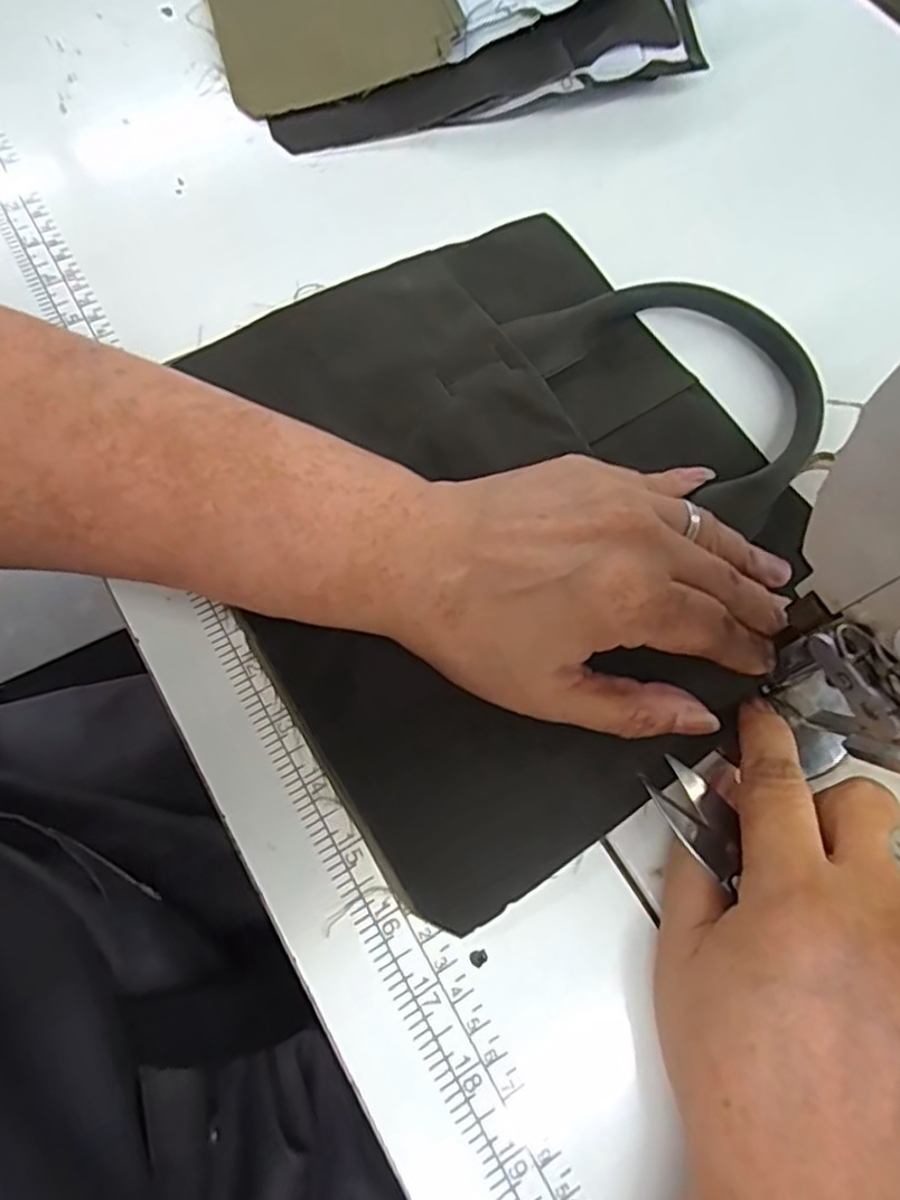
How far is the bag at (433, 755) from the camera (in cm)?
28.6
